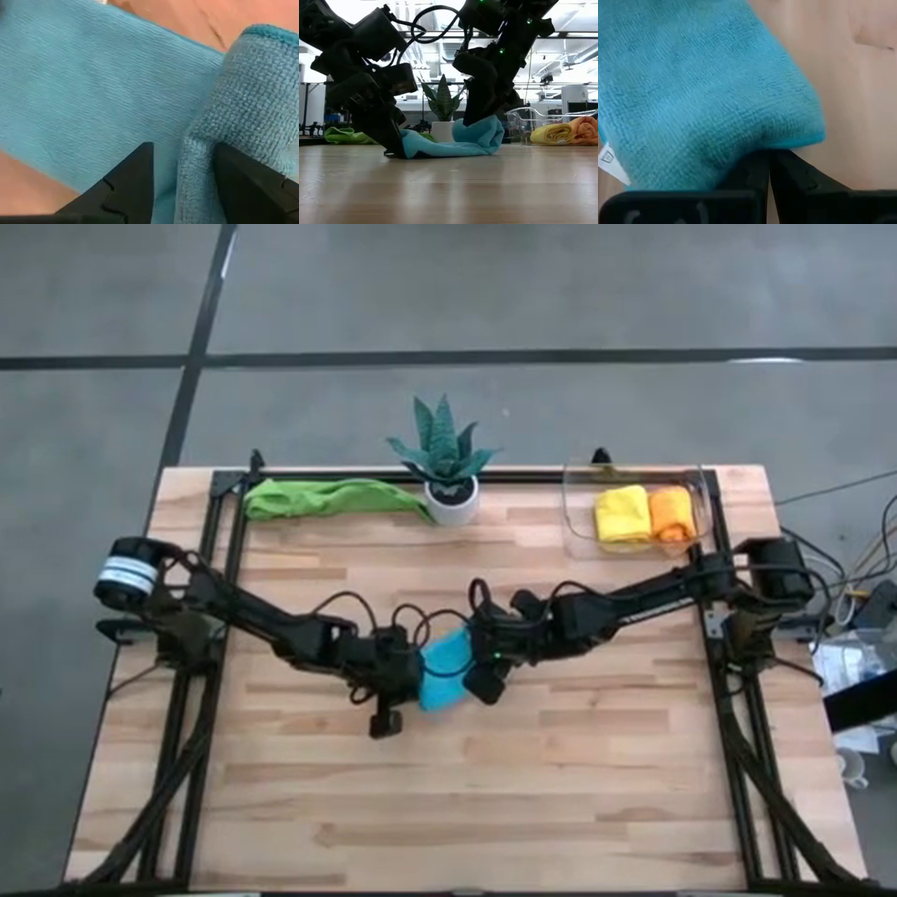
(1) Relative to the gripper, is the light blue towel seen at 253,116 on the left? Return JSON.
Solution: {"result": false}
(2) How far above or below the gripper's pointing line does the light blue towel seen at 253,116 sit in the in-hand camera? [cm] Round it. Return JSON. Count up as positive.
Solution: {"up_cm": 2}
